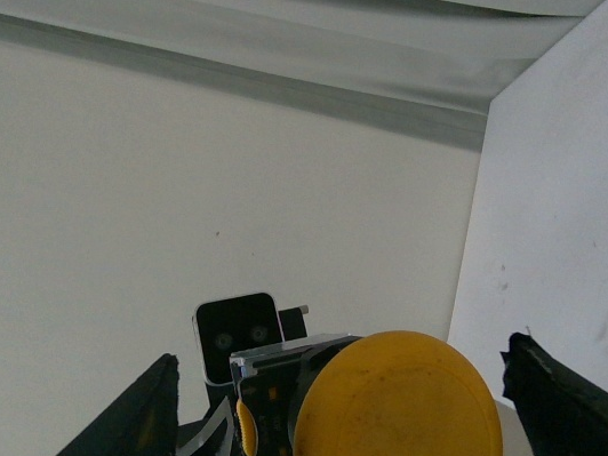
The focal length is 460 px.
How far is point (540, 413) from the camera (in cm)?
8.6
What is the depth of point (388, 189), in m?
0.780
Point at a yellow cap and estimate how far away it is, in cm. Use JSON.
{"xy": [398, 437], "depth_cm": 7.2}
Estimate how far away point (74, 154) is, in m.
0.765
